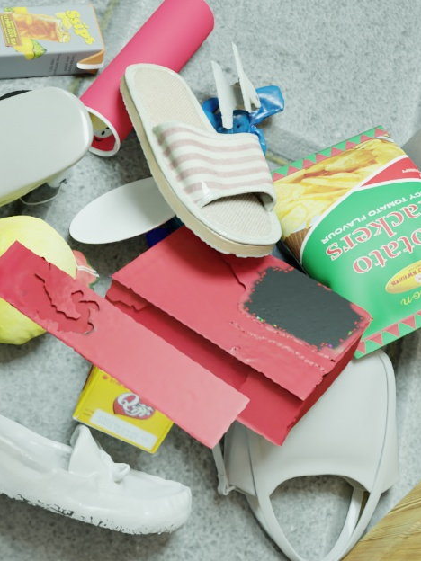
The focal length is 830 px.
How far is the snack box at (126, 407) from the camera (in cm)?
77.2
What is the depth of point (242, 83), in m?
0.895
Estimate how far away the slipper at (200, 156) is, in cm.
80.5
